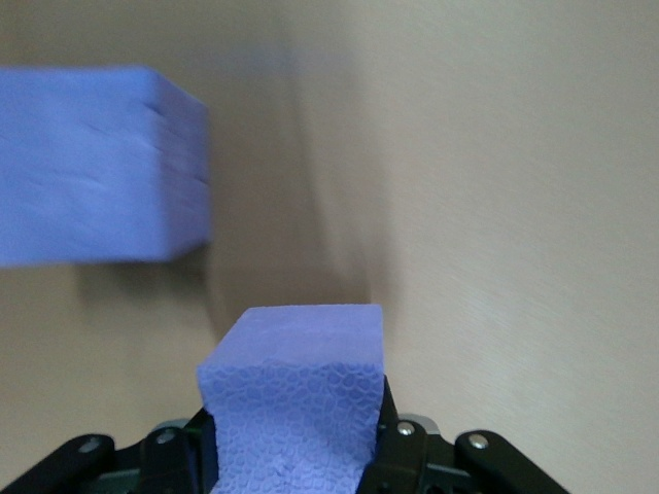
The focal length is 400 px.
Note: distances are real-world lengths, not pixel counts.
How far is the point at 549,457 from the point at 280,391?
0.496ft

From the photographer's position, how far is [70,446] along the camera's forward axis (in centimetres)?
10.6

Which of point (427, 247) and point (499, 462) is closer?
point (499, 462)

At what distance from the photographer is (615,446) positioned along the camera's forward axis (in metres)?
0.188

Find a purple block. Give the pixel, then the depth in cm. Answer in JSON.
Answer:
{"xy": [295, 401], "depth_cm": 12.3}

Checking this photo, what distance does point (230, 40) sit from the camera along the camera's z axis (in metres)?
0.176

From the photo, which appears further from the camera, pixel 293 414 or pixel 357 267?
pixel 357 267

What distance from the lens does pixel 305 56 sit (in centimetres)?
17.5

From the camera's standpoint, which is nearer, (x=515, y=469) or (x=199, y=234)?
(x=515, y=469)

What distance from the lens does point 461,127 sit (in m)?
0.173

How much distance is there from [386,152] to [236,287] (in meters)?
0.094

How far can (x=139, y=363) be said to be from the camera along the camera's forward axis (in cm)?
20.4

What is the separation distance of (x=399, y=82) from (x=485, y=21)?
0.141 ft

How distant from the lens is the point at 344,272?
0.187 meters

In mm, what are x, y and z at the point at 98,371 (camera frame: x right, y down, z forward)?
(-122, 64, 206)

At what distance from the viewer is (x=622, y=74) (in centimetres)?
16.4

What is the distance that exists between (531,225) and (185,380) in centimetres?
18.3

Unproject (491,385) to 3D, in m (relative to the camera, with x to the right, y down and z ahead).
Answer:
(0.076, 0.065, 0.189)
